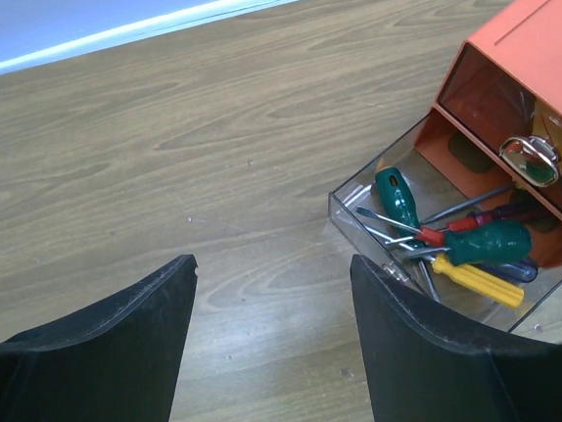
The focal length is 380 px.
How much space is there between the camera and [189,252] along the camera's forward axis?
36.4cm

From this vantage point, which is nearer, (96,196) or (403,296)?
(403,296)

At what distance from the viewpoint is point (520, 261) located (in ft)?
1.00

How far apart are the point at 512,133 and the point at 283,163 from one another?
7.86 inches

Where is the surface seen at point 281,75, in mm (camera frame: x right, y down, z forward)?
(1, -145, 414)

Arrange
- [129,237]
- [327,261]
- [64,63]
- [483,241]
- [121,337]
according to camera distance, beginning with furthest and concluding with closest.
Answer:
[64,63] → [129,237] → [327,261] → [483,241] → [121,337]

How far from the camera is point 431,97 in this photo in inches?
15.41

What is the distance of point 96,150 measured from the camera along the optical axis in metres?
0.41

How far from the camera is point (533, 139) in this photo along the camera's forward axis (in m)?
0.24

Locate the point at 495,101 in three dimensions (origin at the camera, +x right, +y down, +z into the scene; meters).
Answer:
(0.144, -0.073, 0.253)

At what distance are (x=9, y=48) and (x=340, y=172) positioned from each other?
16.06 inches

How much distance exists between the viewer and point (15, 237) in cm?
38.4

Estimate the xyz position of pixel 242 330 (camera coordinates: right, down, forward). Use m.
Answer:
(-0.034, 0.105, 0.337)

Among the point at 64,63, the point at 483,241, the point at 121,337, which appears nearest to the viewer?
the point at 121,337

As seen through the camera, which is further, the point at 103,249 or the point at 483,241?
the point at 103,249

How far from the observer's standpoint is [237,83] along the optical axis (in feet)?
1.36

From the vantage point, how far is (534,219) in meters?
0.33

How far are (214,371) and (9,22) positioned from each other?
1.399 feet

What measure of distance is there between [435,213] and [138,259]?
282mm

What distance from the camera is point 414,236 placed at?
32.0cm

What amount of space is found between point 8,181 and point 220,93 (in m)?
0.24

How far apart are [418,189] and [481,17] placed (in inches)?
8.64

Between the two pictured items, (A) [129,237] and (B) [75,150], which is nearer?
(A) [129,237]
